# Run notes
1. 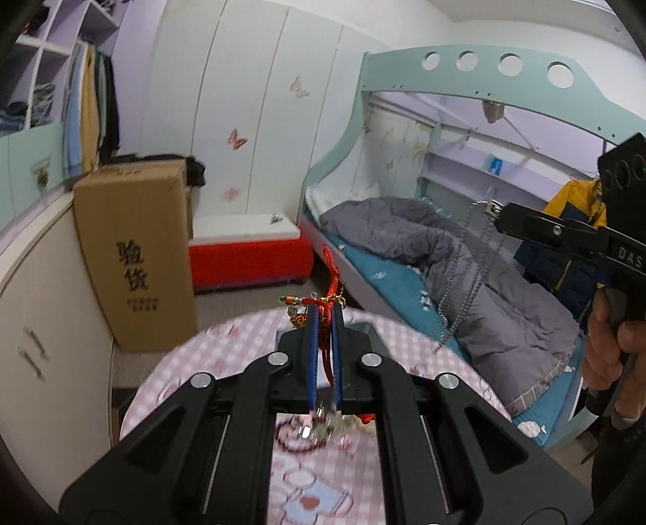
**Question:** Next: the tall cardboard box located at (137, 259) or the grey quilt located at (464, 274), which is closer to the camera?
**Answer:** the tall cardboard box

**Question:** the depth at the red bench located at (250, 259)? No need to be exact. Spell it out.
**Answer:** four feet

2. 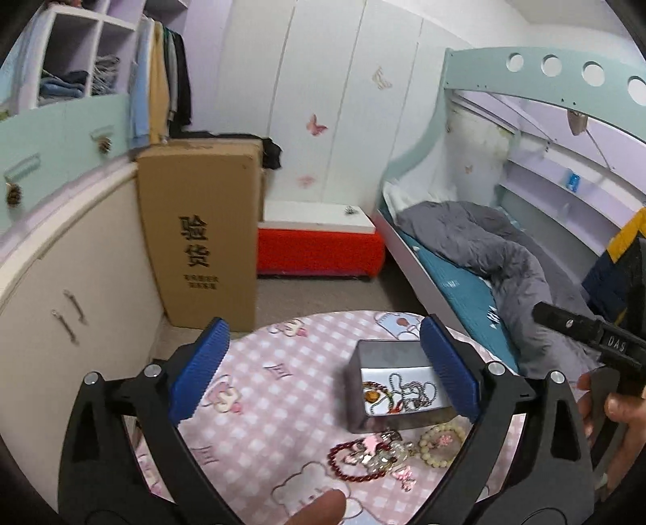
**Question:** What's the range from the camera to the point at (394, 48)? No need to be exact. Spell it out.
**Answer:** four feet

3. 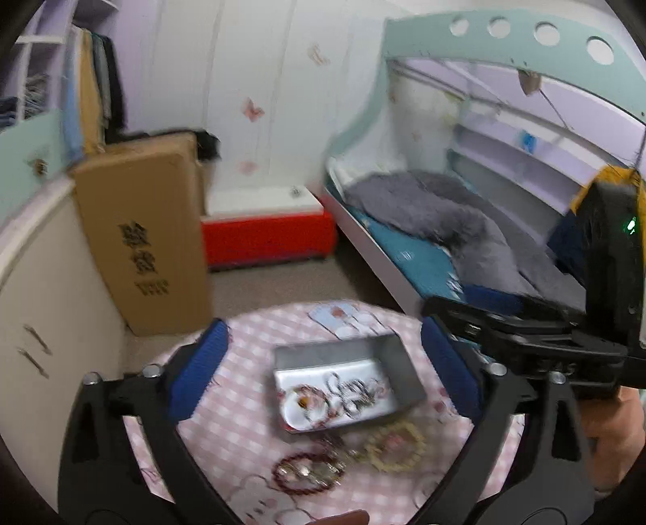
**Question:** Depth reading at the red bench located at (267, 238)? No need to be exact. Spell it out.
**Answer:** four feet

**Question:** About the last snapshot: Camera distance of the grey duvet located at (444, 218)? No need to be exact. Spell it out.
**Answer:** four feet

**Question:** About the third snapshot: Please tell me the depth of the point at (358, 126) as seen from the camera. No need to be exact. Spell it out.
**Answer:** five feet

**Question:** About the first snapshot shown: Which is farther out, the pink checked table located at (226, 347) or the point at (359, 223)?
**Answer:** the point at (359, 223)

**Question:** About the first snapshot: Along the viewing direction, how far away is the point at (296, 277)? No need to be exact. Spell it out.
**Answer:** five feet

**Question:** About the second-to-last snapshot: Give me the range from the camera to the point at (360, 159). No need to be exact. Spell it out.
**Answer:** five feet

